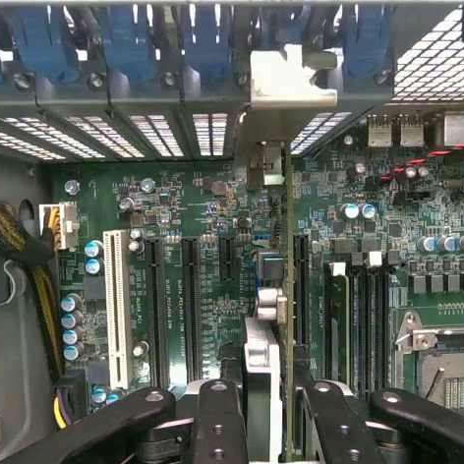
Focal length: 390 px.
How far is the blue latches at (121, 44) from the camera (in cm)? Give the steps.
Real size ≈ 1.1 cm
Endpoints: (104, 48), (149, 39)
Size in the image = sqrt((149 - 104)^2 + (48 - 39)^2) = 46 px
Distance from the camera = focal length * real size / size in the image = 390 * 1.1 / 46 = 9.3 cm
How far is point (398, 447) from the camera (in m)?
0.09
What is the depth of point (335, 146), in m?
0.22
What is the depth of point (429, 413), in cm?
9.3
